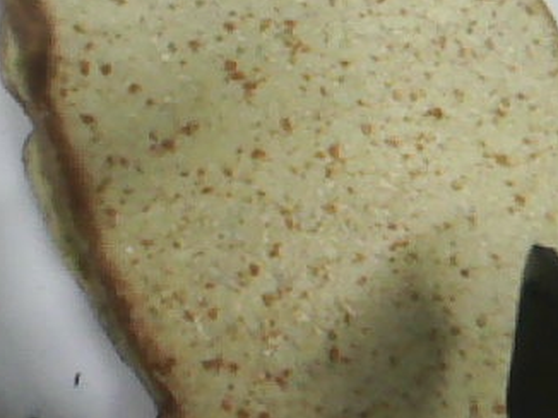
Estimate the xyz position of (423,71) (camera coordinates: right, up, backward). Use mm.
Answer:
(27, 26, -158)

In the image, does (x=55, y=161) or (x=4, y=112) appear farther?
(x=4, y=112)

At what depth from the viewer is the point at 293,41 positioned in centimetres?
15.0

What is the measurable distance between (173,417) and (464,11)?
94mm

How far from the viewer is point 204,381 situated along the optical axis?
0.138m

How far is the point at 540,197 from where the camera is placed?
0.163 metres

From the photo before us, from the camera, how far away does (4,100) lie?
166 millimetres

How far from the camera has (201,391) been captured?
137 mm

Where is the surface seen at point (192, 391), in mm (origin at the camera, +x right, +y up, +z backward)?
(-14, -29, -137)

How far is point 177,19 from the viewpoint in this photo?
144 millimetres

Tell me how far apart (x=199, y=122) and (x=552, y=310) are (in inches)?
2.68

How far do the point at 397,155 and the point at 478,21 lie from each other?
35 millimetres

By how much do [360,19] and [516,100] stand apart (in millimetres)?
35

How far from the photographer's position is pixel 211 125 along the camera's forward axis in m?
0.143

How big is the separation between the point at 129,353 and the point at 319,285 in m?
0.034

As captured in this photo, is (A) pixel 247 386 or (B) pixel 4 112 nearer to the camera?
(A) pixel 247 386

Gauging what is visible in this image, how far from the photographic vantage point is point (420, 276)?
0.151 metres

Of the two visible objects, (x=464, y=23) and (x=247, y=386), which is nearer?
(x=247, y=386)

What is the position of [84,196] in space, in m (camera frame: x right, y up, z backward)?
(-0.032, 0.002, -0.136)

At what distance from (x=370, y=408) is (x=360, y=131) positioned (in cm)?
4.8

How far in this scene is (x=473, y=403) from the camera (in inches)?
5.97
